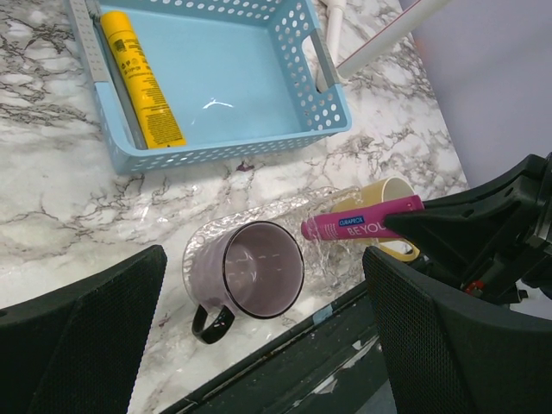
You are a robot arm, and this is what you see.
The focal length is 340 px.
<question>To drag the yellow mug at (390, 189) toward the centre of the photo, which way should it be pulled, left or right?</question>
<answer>left</answer>
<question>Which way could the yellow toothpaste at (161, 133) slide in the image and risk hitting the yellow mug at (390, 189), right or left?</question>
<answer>right</answer>
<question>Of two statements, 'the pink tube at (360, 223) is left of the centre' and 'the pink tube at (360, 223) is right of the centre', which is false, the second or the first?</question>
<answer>the first</answer>
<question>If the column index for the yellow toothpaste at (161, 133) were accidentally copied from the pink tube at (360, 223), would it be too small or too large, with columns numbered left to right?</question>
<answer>too large</answer>
